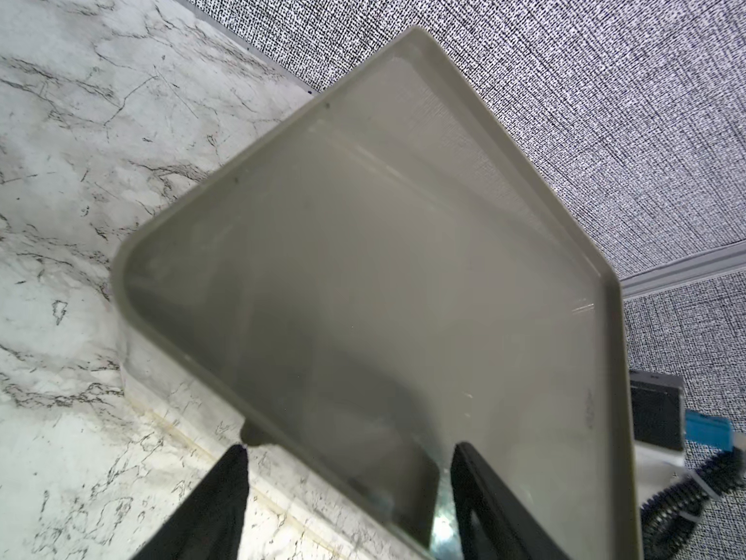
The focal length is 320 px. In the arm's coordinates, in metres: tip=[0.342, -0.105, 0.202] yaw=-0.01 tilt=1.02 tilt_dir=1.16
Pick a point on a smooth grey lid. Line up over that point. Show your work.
Smooth grey lid: pixel (373, 282)
Where the gripper would land: (340, 455)
Offset right in the image ≈ 0.008 m
Offset up in the image ≈ 0.049 m
Image right, in the arm's axes = (cos(yaw), sin(yaw)) = (cos(-0.01), sin(-0.01)) = (1.000, -0.010)
Image up, in the arm's axes = (-sin(yaw), cos(yaw)) = (0.010, 1.000)
Move = offset right × image right + offset up × image up = 0.008 × (1.000, -0.010) + 0.049 × (0.010, 1.000) = (0.008, 0.049) m
Goal = tip + move = (0.342, -0.105) + (0.008, 0.049) = (0.350, -0.056) m
Length of the move = √(0.008² + 0.049²) = 0.050 m
Lined up before the move (within 0.02 m)? 0.050 ≥ 0.02, so no
